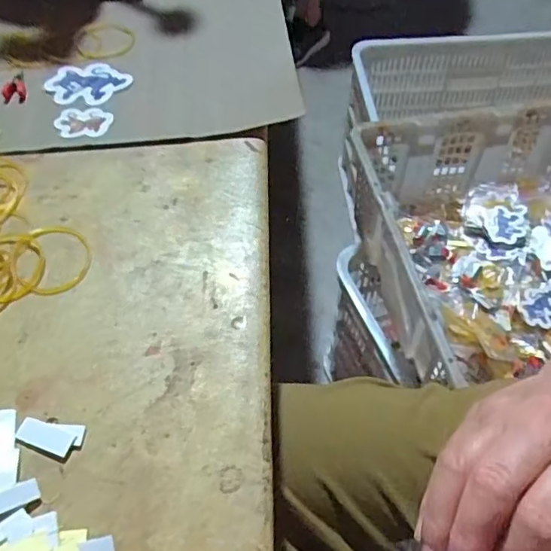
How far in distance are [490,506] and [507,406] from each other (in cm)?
5.7

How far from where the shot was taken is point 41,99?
41.2 cm

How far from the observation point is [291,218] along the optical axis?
1.24m

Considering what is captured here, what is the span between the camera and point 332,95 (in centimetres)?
133.8

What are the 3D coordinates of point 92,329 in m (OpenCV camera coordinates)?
(-0.100, 0.029, 0.303)

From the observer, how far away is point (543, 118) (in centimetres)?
78.8

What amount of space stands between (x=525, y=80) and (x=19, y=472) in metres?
1.24

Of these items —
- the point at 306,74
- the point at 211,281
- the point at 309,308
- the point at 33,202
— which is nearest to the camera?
the point at 211,281

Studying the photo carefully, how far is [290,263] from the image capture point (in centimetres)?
118.4

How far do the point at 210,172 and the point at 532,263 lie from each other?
56.4 cm

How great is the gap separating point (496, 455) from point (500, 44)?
1051 millimetres

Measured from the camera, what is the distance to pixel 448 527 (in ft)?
0.81

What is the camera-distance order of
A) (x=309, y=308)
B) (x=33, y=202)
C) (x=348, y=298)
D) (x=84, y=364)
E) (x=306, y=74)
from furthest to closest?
(x=306, y=74), (x=309, y=308), (x=348, y=298), (x=33, y=202), (x=84, y=364)

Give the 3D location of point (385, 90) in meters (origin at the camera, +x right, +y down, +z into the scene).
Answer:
(0.231, -0.387, 1.160)

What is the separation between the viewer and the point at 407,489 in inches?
14.11

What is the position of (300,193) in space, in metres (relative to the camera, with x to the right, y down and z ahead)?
(0.059, -0.190, 1.288)

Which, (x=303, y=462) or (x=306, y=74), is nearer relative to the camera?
(x=303, y=462)

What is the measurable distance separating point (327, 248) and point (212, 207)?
0.93 metres

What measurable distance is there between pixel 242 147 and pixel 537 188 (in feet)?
2.10

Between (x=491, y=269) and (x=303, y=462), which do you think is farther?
(x=491, y=269)

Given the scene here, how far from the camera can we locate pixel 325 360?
1106 mm

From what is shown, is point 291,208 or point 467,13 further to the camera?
point 467,13

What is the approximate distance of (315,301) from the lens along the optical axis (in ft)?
3.86
